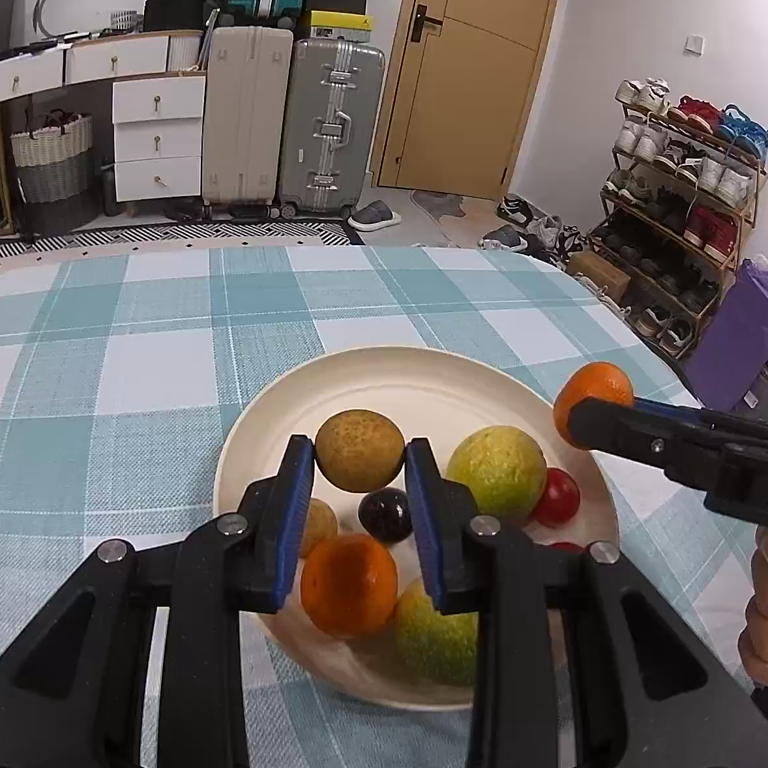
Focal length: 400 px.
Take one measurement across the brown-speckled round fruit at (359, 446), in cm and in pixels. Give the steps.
True size ≈ 2.7 cm
Edges: (359, 409), (359, 493)
Size in the image = 493 − 409 = 84 px
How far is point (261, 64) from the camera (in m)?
1.133
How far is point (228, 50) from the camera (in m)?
1.058
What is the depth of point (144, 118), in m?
1.110
